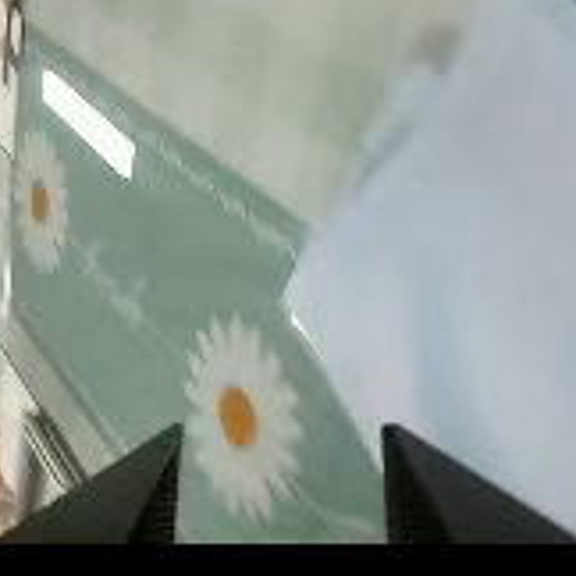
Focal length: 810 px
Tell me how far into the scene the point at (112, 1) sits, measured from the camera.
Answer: Roughly 20.7 inches.
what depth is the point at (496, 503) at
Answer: Roughly 5.8 inches.
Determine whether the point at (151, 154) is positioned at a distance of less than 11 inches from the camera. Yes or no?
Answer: No.
